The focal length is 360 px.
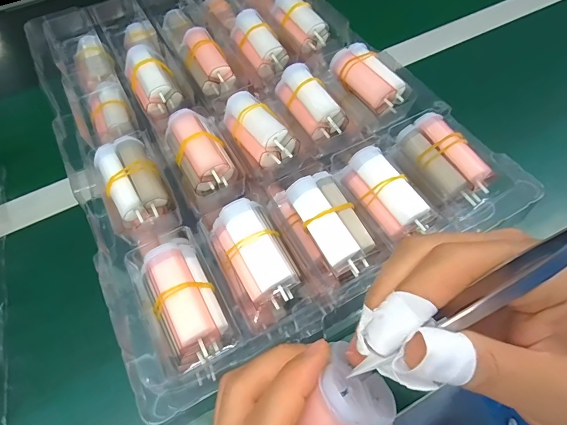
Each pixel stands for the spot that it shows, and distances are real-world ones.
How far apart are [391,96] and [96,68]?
301 millimetres

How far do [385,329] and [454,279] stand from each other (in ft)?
0.100

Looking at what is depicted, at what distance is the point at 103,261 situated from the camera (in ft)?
0.744

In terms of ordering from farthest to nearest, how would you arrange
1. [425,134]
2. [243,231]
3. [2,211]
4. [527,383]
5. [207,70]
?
[2,211], [207,70], [425,134], [243,231], [527,383]

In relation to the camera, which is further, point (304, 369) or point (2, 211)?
point (2, 211)

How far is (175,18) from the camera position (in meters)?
0.403

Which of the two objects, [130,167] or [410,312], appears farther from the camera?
[130,167]

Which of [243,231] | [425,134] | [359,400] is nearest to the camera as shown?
[359,400]

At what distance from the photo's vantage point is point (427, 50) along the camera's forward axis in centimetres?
109.1

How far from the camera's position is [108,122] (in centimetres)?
31.2

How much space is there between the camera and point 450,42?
3.385ft

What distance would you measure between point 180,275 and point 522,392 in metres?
0.165

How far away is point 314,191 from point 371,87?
11.5cm

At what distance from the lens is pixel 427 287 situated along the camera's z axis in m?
0.137

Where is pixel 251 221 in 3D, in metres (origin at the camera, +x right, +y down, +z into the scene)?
(-0.021, 0.006, 0.230)

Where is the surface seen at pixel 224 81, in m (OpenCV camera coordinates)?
(-0.052, -0.115, 0.310)

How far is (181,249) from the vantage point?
22.9cm

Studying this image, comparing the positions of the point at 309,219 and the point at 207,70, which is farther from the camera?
the point at 207,70

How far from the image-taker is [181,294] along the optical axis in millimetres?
205

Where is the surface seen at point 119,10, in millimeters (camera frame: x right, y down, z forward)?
(-180, -222, 375)

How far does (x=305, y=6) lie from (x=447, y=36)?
0.875m

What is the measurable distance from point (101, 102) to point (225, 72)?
0.412 ft

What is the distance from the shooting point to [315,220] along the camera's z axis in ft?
0.769
